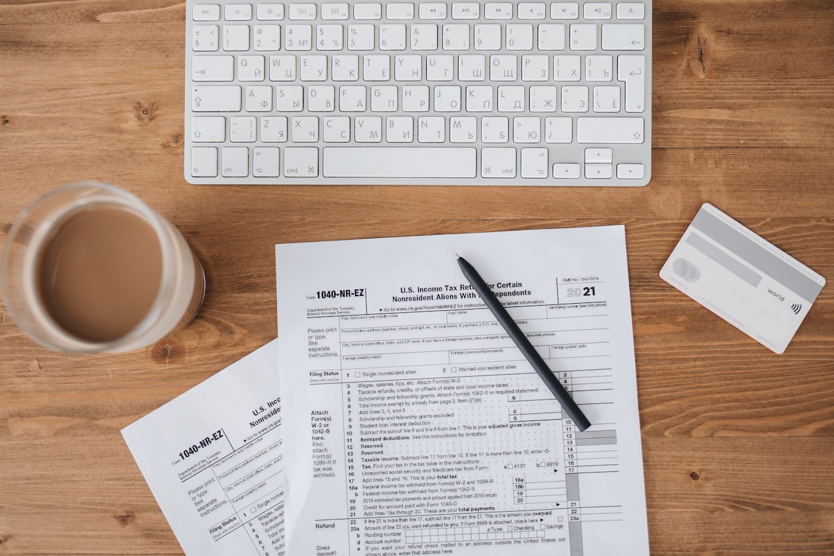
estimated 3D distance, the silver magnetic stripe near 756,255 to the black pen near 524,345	5.9in
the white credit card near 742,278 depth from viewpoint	17.7in
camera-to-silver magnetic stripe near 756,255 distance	17.8in
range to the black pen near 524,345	17.4in
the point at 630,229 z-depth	17.9in
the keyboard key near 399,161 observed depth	17.7in
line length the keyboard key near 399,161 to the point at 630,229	5.7in
